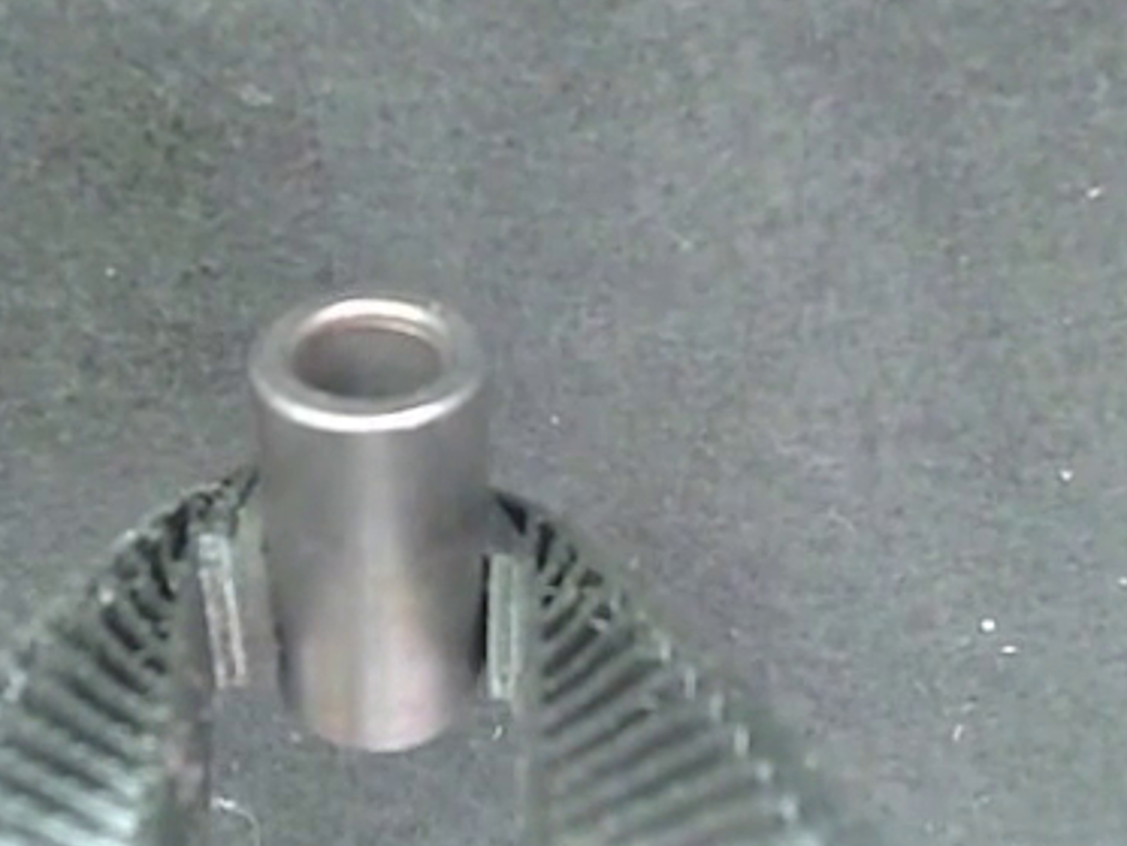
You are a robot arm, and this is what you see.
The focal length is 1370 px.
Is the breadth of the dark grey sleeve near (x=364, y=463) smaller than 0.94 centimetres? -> No.
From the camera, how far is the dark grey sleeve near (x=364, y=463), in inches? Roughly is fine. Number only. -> 4
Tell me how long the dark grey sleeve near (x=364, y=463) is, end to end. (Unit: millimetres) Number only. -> 39
